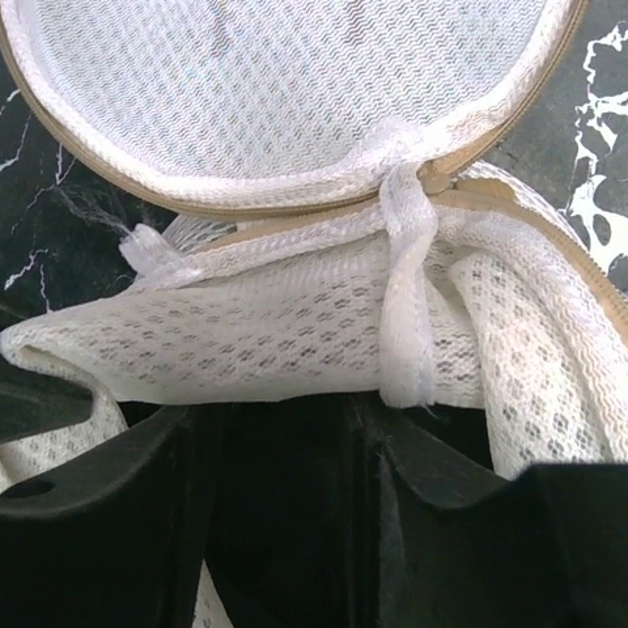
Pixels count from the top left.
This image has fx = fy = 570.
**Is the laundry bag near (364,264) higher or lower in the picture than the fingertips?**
Higher

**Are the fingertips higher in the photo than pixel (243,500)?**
Yes

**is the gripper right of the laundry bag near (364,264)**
No

